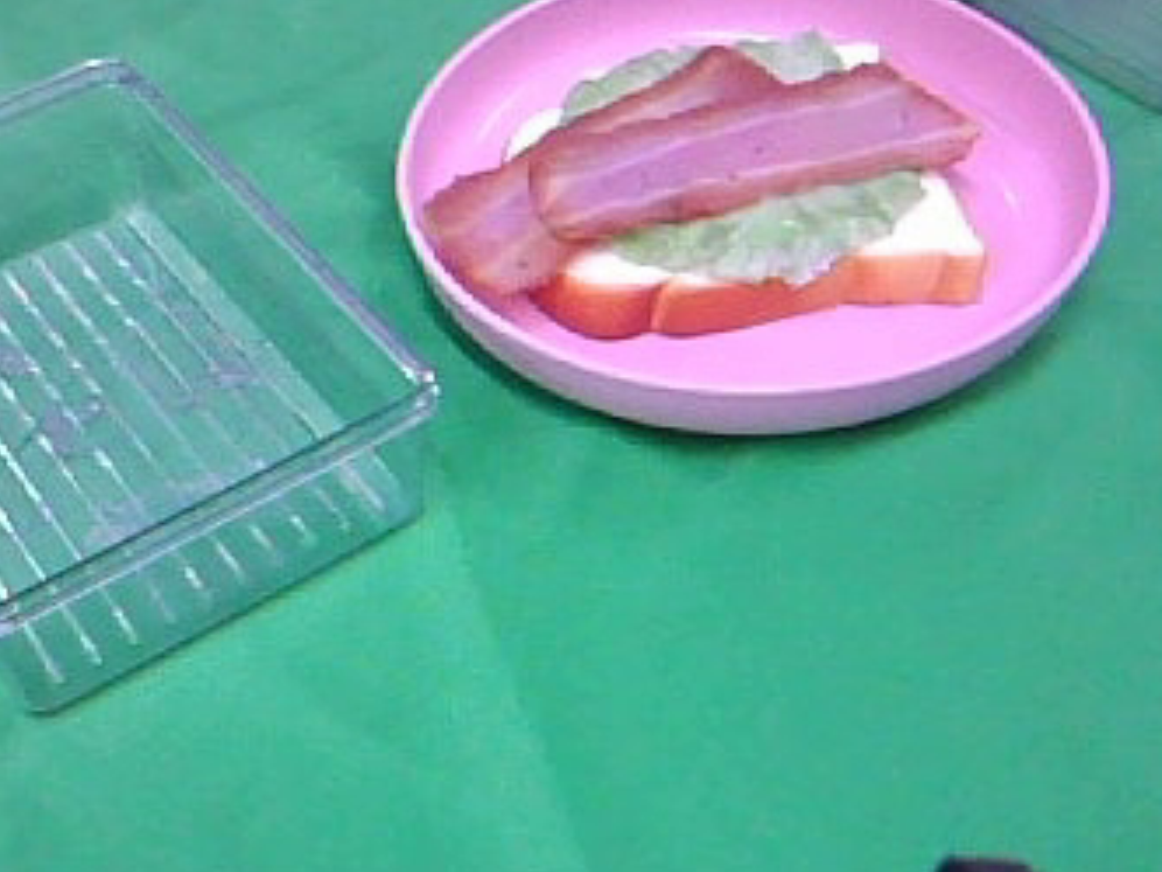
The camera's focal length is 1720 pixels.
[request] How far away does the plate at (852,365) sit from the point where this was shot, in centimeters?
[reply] Around 50.1 cm.
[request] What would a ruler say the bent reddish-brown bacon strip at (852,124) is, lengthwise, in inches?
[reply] It measures roughly 5.3 in.
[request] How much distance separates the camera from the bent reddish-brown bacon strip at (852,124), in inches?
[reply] Somewhere near 20.8 in.
